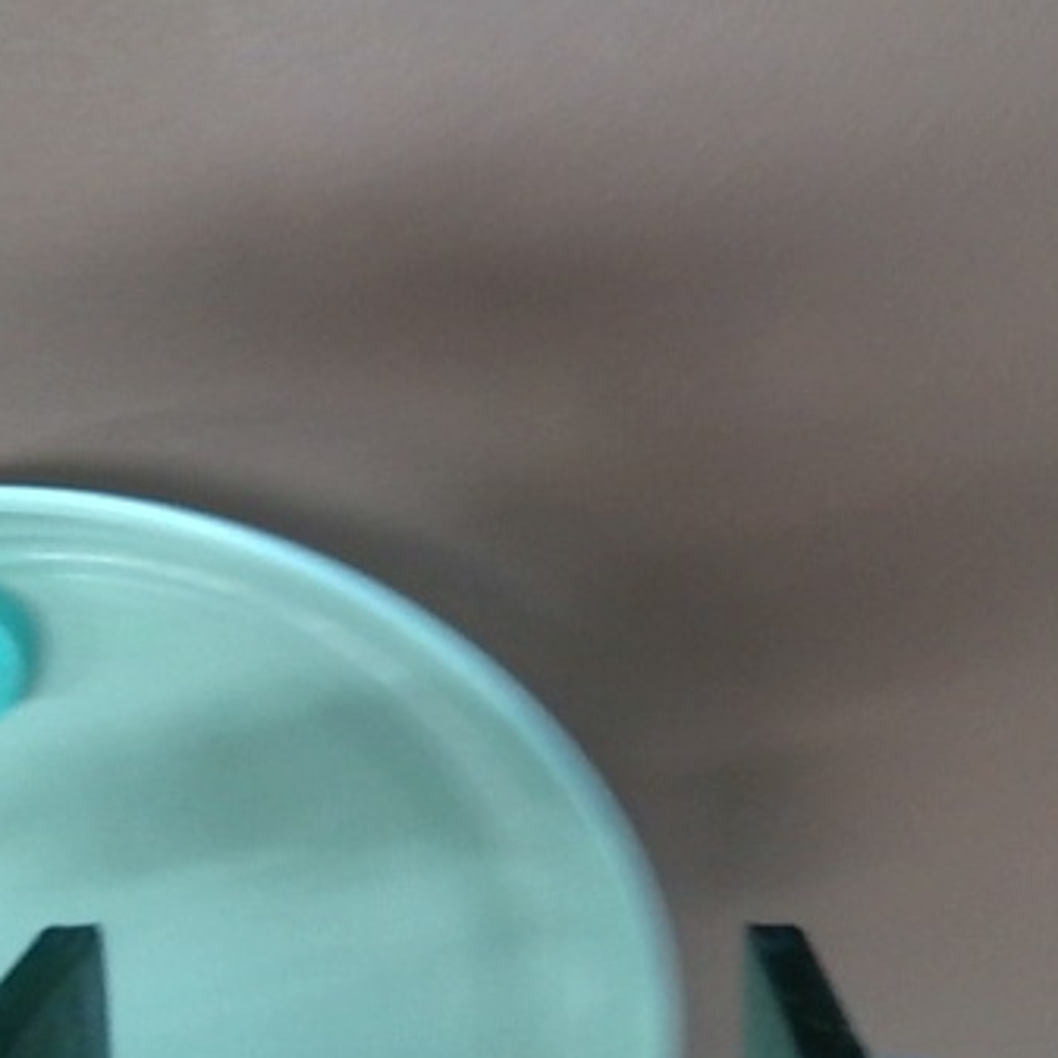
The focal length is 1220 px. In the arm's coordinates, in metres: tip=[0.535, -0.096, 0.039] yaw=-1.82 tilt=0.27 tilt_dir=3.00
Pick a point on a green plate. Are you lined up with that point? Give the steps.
Green plate: pixel (362, 883)
Going straight down, the gripper lands at: (432, 794)
Offset right in the image ≈ -0.013 m
Offset up in the image ≈ -0.019 m
Image right, in the arm's axes = (cos(yaw), sin(yaw)) = (cos(-1.82), sin(-1.82)) = (-0.247, -0.969)
Image up, in the arm's axes = (-sin(yaw), cos(yaw)) = (0.969, -0.247)
Move = offset right · image right + offset up · image up = -0.013 · (-0.247, -0.969) + (-0.019) · (0.969, -0.247) = (-0.015, 0.017) m
New position = tip + move = (0.535, -0.096) + (-0.015, 0.017) = (0.520, -0.079) m
Distance to move = √((-0.015)² + 0.017²) = 0.023 m
Lined up (within 0.02 m)? 0.023 ≥ 0.02, so no
